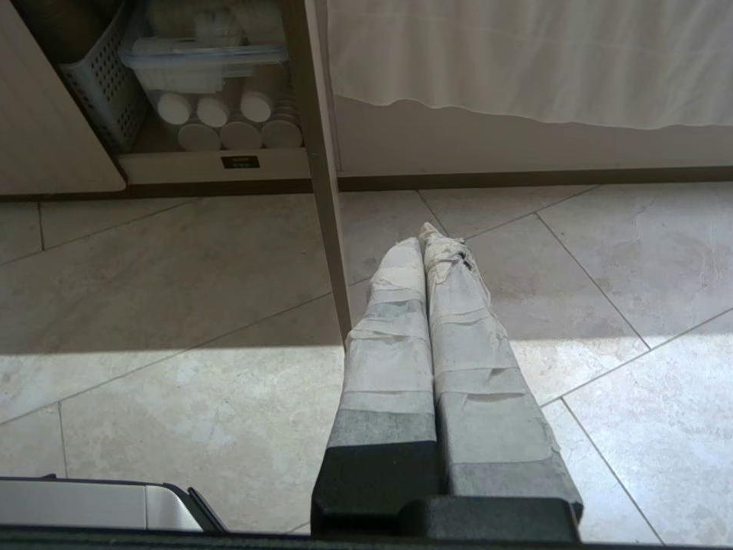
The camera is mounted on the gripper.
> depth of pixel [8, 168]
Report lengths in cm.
96.0
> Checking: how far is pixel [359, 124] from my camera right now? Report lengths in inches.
35.6
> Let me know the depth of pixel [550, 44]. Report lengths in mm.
751
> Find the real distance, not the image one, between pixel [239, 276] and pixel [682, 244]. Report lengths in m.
0.874
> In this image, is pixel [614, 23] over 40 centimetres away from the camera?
yes
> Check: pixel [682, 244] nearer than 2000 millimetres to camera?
yes
